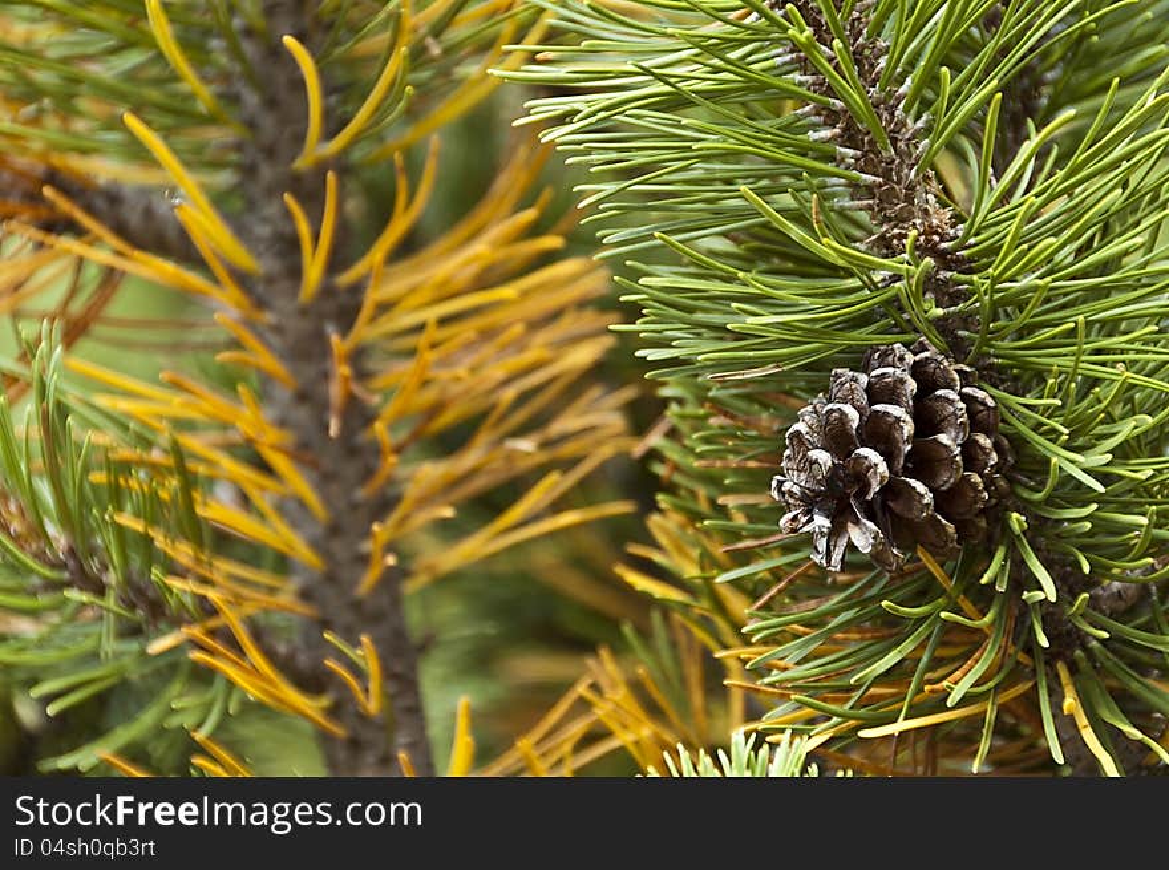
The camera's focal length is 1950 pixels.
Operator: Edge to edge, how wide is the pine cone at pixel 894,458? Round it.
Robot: 4 cm
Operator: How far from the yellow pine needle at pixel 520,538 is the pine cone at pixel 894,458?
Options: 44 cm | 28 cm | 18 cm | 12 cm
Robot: 12 cm
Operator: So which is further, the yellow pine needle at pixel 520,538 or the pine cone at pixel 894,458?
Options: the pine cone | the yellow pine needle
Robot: the yellow pine needle
